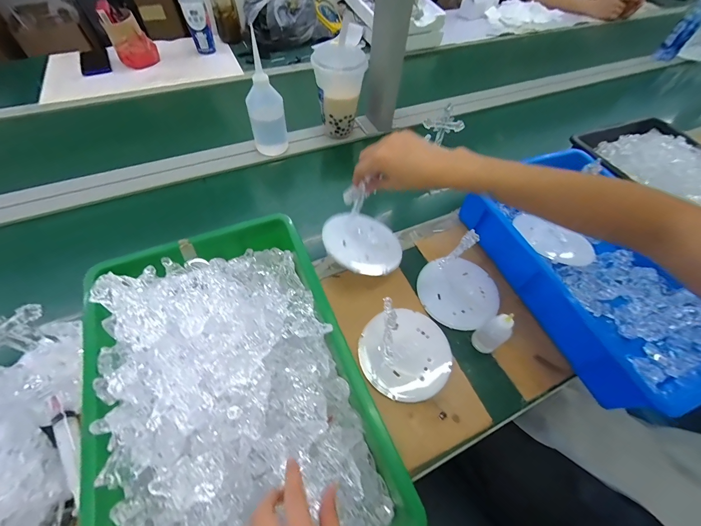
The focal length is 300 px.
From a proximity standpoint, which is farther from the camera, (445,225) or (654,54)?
(654,54)

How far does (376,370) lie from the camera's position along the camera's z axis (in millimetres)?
416

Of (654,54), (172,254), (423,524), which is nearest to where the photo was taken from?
(423,524)

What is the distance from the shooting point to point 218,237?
437 millimetres

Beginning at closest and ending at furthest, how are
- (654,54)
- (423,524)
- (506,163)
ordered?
(423,524) < (506,163) < (654,54)

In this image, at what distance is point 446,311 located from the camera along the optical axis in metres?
0.475

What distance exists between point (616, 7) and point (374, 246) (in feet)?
6.159

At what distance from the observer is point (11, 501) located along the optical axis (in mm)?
288

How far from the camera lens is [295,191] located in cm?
80.4

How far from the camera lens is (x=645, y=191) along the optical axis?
283mm

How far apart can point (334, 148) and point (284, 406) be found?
1.994 ft

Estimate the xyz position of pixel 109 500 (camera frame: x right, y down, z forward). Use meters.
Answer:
(-0.220, 0.217, 0.274)

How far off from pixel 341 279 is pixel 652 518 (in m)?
0.570

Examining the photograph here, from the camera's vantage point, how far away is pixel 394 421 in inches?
15.20

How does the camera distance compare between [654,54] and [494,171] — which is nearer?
[494,171]

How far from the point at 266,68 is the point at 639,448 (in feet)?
5.072

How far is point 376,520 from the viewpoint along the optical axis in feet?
0.975

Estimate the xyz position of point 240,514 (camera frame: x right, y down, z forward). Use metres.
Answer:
(-0.103, 0.236, 0.282)

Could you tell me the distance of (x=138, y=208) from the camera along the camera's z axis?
762 mm

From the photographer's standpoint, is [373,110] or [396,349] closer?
[396,349]

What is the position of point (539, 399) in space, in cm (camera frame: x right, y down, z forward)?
(26.4, 19.1, 41.9)

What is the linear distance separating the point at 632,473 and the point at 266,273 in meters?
1.118

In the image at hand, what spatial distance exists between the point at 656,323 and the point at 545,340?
0.170 metres
